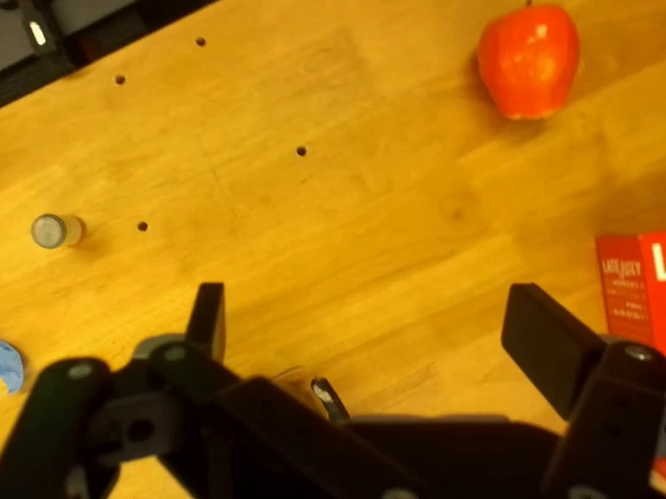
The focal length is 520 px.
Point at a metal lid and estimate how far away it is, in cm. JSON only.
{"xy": [49, 228], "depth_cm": 42.1}
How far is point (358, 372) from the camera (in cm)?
47.7
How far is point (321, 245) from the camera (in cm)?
47.4
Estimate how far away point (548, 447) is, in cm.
8.9
